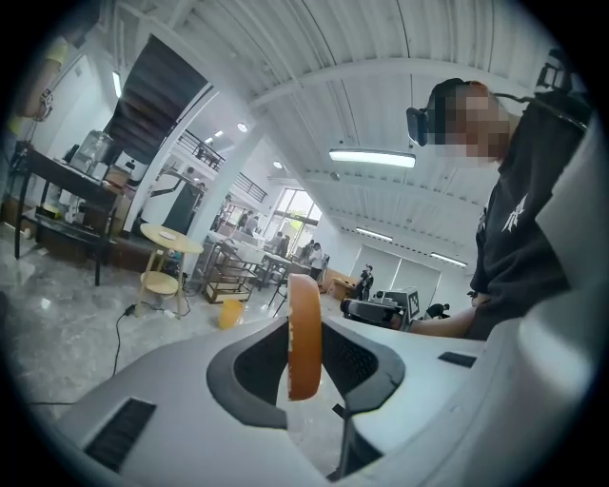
Input: Who's farther from the camera here, the spot at (x=302, y=324) or the spot at (x=388, y=318)?
Output: the spot at (x=388, y=318)
Input: The spot at (x=182, y=183): how much farther than the spot at (x=289, y=331) (centimetres)?
Output: 119.6 centimetres
Input: What's the depth of the spot at (x=310, y=331) in this frame (centimetres)?
Output: 8.5 centimetres
Input: Camera-to-spot at (x=383, y=301) range (centimetres)?
Output: 28.2 centimetres
Input: How far away from the viewer does the spot at (x=301, y=358) sit (centimetres)?
Output: 7.9 centimetres
Input: Measure the spot at (x=301, y=358) to the spot at (x=302, y=324), straight line. Report lengths in centimetres.
Output: 2.3 centimetres
